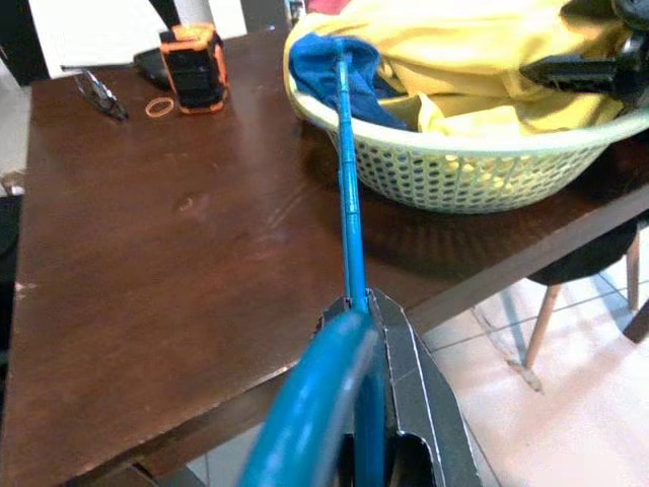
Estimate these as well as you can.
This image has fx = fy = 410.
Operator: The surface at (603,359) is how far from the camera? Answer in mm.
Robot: Roughly 873 millimetres from the viewpoint.
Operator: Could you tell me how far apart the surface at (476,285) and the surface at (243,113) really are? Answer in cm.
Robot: They're about 32.4 centimetres apart.
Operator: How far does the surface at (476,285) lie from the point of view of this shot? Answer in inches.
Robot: It's about 11.2 inches away.
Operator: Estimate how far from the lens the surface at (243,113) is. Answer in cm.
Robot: The camera is 47.0 centimetres from the surface at (243,113).
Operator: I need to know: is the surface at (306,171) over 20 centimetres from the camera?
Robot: Yes
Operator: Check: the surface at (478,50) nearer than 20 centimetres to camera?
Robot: No
